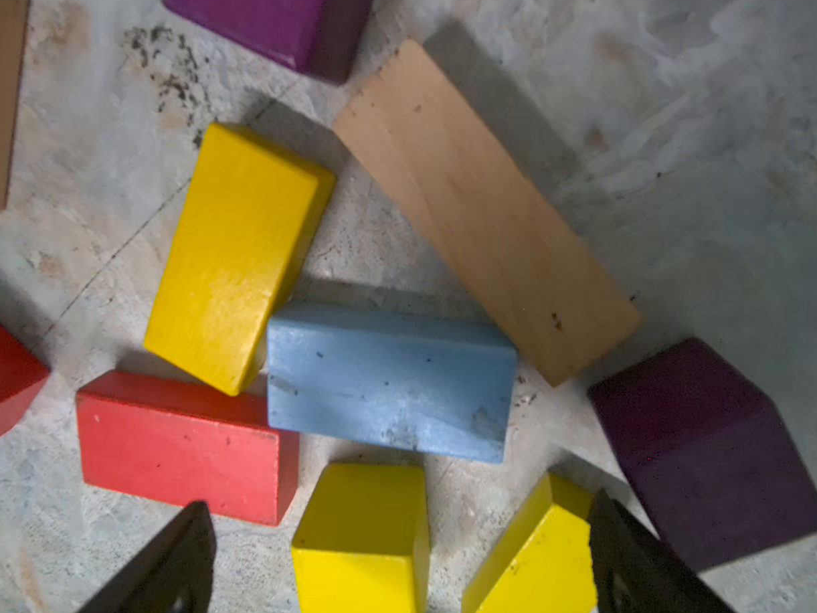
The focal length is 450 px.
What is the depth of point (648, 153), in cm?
10.2
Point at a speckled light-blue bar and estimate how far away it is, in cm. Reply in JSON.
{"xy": [395, 381], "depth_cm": 11.0}
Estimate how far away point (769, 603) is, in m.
0.125
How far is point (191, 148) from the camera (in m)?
0.118
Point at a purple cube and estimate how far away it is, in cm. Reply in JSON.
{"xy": [703, 448], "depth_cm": 8.8}
